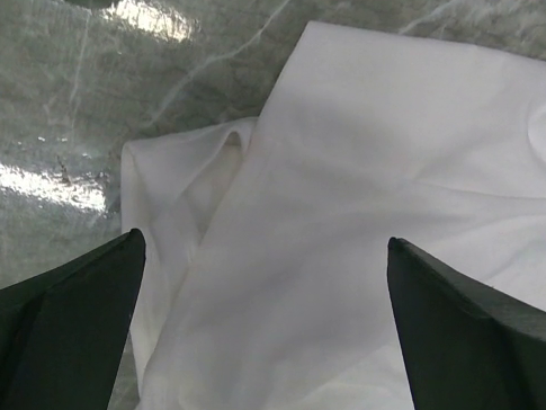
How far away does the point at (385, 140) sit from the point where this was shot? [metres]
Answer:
0.236
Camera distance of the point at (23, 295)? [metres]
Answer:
0.092
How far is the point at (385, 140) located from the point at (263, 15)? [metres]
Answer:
0.090
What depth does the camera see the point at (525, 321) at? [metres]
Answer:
0.079
